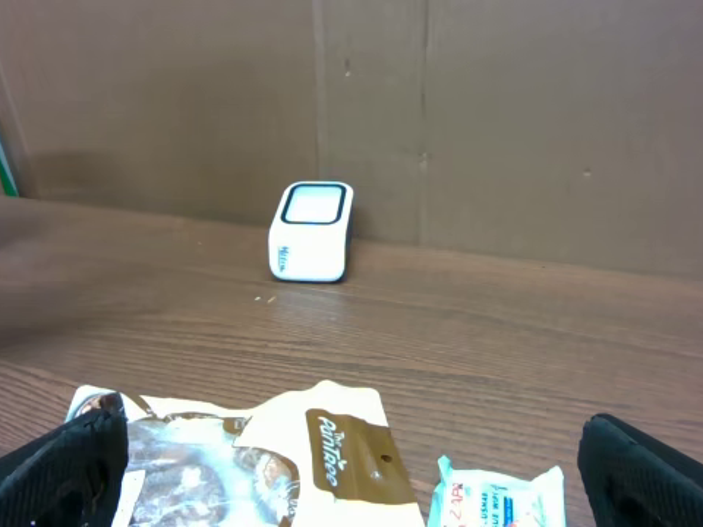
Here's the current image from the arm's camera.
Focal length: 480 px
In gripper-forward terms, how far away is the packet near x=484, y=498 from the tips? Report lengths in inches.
About 4.4 inches
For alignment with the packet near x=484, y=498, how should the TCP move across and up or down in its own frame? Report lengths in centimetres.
Right 7.0 centimetres, then down 15.5 centimetres
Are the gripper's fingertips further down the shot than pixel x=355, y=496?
No
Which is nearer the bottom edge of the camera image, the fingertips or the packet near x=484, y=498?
The packet near x=484, y=498
